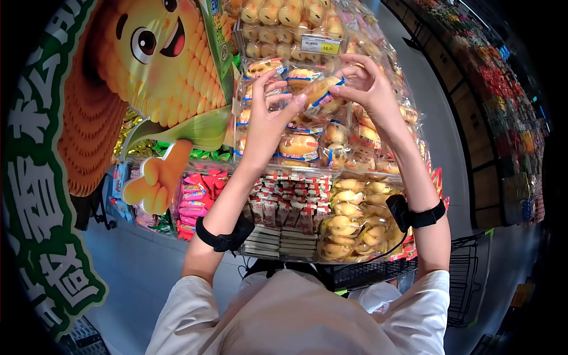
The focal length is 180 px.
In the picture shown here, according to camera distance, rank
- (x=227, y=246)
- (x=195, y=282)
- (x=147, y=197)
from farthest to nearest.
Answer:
(x=227, y=246), (x=195, y=282), (x=147, y=197)

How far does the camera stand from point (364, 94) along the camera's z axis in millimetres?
191

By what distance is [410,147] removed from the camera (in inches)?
7.18

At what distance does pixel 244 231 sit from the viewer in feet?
1.031

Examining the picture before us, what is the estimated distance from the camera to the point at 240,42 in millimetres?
310

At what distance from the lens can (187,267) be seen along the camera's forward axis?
0.248m

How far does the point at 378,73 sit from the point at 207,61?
234 mm

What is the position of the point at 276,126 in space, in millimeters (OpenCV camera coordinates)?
(-3, -64, 220)

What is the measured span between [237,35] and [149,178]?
1.123 ft

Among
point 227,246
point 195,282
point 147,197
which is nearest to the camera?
point 147,197

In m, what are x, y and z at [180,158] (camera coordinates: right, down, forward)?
(-0.116, -0.024, 0.191)

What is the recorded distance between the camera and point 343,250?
17.74 inches

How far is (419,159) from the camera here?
18.2 centimetres

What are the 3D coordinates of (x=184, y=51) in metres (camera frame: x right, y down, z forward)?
(-0.106, -0.141, 0.146)

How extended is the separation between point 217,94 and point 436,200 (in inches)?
14.64

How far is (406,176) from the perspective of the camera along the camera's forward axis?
0.678 ft

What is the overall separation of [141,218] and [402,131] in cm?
80.3

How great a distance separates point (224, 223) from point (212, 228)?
0.86 inches

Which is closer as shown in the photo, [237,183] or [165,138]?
[165,138]

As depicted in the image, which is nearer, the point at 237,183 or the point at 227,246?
the point at 237,183

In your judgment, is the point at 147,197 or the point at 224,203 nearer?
the point at 147,197

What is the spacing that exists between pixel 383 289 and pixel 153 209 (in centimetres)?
82.1

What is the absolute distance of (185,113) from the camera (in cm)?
18.4
